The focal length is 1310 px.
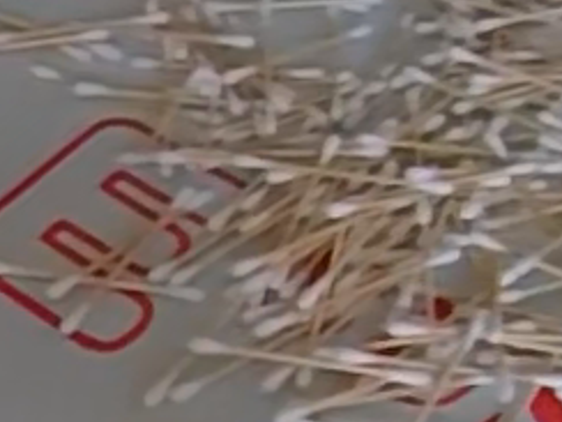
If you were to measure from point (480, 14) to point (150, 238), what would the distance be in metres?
0.18

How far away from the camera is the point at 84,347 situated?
0.40 metres

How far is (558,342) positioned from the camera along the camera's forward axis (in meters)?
0.42

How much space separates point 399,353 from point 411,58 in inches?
5.73

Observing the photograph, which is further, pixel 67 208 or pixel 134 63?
pixel 134 63

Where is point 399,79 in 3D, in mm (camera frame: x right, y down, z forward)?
(44, -49, 496)

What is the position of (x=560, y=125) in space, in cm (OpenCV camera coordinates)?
(10.2, -3.1, 48.8)

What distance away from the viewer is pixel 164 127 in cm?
46.5

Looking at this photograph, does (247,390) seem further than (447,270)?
No

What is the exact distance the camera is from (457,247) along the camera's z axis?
434mm

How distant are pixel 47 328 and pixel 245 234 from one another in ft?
0.25

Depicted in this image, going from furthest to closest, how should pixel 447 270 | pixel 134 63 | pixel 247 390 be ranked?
pixel 134 63 > pixel 447 270 > pixel 247 390

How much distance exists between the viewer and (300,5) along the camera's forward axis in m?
0.52

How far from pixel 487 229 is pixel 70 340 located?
0.466 ft

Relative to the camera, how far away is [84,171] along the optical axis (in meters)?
0.45

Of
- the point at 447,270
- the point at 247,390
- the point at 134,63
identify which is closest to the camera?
the point at 247,390

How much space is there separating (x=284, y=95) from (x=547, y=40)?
11.0 centimetres

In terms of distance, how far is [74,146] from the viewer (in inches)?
17.82

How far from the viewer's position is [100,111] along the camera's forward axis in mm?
466

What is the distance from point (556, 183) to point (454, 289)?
6.7 cm

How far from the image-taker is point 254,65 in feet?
1.59

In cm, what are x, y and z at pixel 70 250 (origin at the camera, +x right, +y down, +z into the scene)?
(-6.8, 1.3, 41.9)
